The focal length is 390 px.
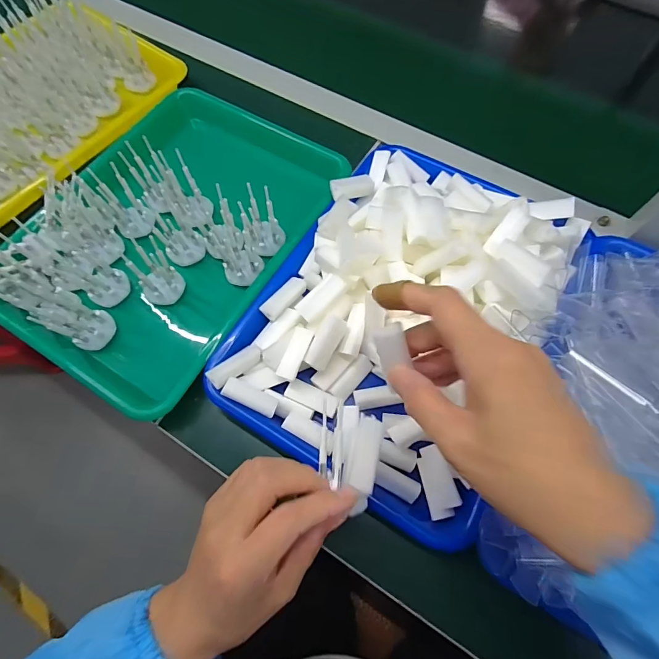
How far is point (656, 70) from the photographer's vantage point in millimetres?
952

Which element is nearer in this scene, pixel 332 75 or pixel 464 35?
pixel 332 75

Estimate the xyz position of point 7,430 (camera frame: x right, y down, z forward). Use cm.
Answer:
(-86.6, 27.2, 104.6)

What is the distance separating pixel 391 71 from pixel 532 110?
0.430 meters

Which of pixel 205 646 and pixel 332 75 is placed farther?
pixel 332 75

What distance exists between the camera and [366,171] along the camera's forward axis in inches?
16.33

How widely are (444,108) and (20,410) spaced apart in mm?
1462

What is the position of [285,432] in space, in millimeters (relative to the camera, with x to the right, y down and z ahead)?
(-36, 83, 314)

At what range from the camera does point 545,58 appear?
126.9cm

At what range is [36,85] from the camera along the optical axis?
0.473 metres

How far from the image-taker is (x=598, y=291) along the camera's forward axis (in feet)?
1.085

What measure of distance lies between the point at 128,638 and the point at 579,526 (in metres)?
0.268

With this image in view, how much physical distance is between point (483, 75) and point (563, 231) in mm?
937

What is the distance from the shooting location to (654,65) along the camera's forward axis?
3.119 feet

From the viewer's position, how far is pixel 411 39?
109.3 centimetres

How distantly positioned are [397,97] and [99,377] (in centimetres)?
121.3

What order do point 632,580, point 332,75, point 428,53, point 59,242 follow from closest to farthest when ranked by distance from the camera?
point 632,580 → point 59,242 → point 428,53 → point 332,75

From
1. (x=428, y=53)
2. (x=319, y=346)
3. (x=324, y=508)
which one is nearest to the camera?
(x=324, y=508)

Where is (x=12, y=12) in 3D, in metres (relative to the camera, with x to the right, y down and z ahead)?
(-0.379, -0.379, 0.464)

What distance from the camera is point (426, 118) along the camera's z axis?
3.850 ft

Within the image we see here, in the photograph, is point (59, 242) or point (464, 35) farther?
point (464, 35)

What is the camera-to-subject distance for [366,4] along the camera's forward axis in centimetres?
137.6

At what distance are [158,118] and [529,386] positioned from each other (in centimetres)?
48.2
